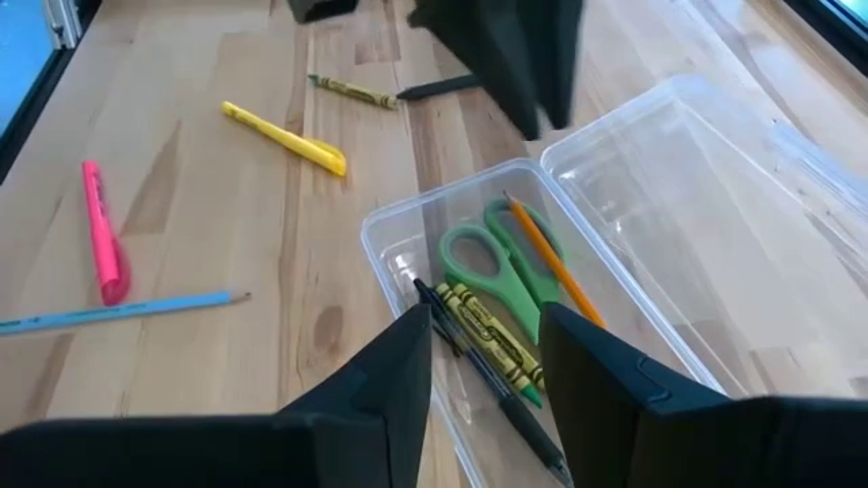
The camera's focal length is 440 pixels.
### Quick one: is the light blue pencil at column 56, row 320 leftward of the tool tip? Write 1 for yes and 0 for no.
1

### how much further forward from fingertips to the green-handled scissors
Measure in inches. Answer in a sentence.
Along the tool axis, the green-handled scissors sit beyond the tool tip by 5.9 inches.

### Can you confirm the pink highlighter lies to the right of the end effector? Write 1 for yes and 0 for no.
0

### Where does the orange pencil at column 537, row 239 sit, left or right, with respect to the gripper? Answer in a sentence.
Measured against the claw, the orange pencil at column 537, row 239 lies right.

### gripper axis vs the green-handled scissors: inside 1 inch? Write 1 for yes and 0 for no.
0

### I need to line up with the dark pen at column 510, row 404. How far sideways? Measure in inches. Answer in a sentence.
The side offset from the fingertips to the dark pen at column 510, row 404 works out to 1.0 inches right.

